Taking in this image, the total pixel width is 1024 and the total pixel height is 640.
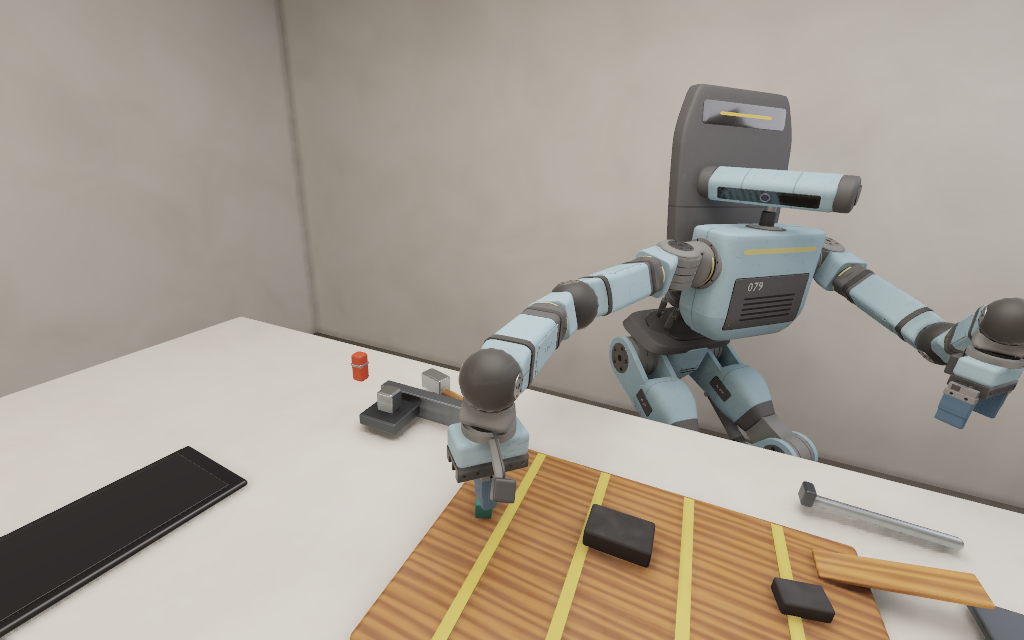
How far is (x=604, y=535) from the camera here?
2.055ft

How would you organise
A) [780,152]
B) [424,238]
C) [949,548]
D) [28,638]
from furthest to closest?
[424,238] → [780,152] → [949,548] → [28,638]

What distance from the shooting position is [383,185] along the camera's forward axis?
8.472 feet

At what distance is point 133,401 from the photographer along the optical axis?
96.1 cm

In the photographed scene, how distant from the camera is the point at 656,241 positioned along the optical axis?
2101 mm

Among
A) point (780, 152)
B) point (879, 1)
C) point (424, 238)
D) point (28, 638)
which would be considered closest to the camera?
point (28, 638)

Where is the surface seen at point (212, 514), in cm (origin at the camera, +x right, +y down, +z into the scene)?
(-46.6, 30.3, 68.9)

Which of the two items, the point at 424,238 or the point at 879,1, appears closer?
the point at 879,1

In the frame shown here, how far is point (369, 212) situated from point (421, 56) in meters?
0.907

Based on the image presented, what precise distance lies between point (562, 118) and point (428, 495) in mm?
1869

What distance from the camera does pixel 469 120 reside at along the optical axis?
226.3 centimetres

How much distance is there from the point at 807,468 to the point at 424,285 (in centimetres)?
219.7

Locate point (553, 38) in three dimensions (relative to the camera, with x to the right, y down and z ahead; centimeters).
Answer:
(18.7, -127.0, 199.5)

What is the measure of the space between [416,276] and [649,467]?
2.106 meters

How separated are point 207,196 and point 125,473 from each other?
6.606 feet

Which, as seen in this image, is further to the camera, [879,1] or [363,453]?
[879,1]

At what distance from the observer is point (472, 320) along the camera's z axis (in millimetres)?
2642

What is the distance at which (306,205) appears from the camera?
2852mm

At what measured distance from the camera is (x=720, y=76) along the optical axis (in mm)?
1804

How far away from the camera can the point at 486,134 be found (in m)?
2.252

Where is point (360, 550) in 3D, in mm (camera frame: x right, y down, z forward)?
(-220, 335, 642)

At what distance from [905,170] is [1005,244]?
17.39 inches

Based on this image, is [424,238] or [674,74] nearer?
[674,74]
